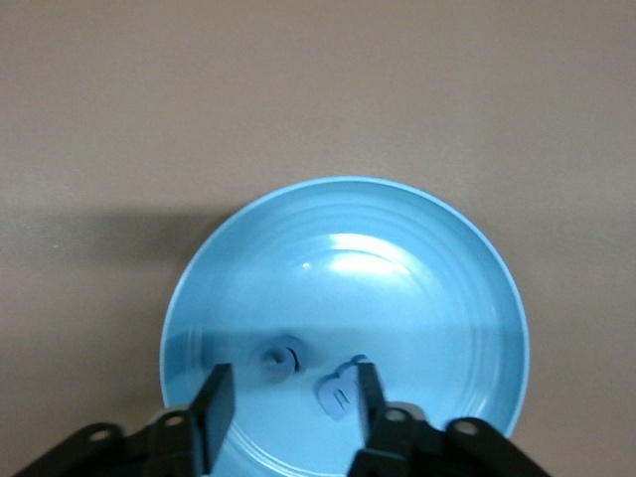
Question: In which direction and by how much should the end effector translate sideways to align with the blue plate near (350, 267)? Reply in plain English.
Answer: Something like 28 millimeters to the right.

Question: How far forward of the tool tip is the blue plate, along the tool axis? Reply in plain English.
Answer: Roughly 60 millimeters.

Question: need the TCP aimed at the blue plate, camera frame up or down? Reply in plain English.
Answer: Move the hand up.

